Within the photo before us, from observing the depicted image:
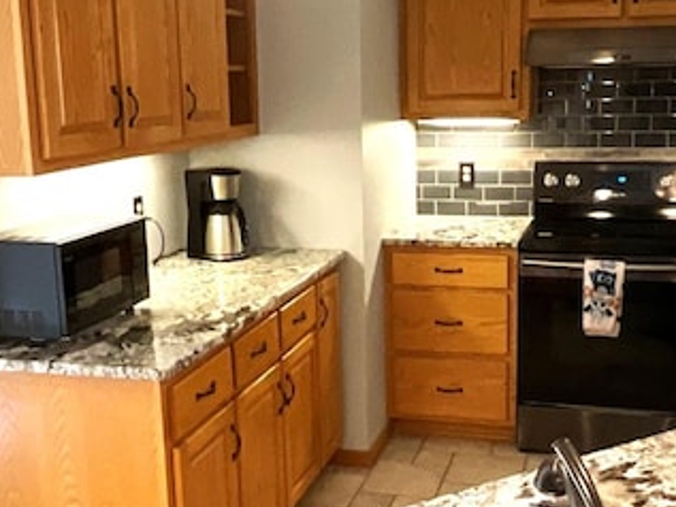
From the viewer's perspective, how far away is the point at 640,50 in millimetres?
3816

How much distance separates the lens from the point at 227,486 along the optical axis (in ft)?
9.07

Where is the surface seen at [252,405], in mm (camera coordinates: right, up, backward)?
(-265, -478, -2943)

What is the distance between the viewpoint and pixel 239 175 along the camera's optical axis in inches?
150

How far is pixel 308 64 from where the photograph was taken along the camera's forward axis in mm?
3689

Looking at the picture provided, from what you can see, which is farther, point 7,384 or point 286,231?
point 286,231

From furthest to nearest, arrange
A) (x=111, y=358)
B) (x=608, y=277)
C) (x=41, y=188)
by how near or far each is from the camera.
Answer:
(x=608, y=277), (x=41, y=188), (x=111, y=358)

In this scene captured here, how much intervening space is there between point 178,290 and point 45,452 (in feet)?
2.66

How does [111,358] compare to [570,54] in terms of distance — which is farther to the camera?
[570,54]

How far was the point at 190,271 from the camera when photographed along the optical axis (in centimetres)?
346

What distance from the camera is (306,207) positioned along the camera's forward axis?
149 inches

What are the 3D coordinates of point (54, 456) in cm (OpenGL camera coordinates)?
(-74, -53, -247)

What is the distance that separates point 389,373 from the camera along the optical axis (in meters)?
4.19

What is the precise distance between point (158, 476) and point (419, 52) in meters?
2.40

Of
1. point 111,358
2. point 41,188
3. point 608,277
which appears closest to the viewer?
point 111,358

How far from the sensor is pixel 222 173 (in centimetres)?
363

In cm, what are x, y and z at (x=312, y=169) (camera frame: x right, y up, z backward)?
(-10, 33, -375)

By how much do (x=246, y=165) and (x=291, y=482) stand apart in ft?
4.31

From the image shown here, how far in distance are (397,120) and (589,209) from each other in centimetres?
98

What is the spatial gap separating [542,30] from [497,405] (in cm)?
163

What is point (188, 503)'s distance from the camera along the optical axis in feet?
8.22

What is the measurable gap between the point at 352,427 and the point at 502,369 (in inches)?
27.4

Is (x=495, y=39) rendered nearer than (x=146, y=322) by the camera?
No
